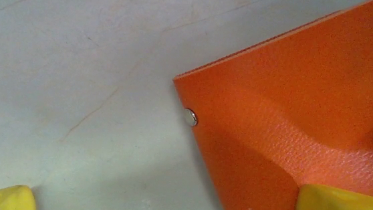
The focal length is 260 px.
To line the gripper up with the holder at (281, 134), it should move 3.8 centimeters right and 2.4 centimeters up.
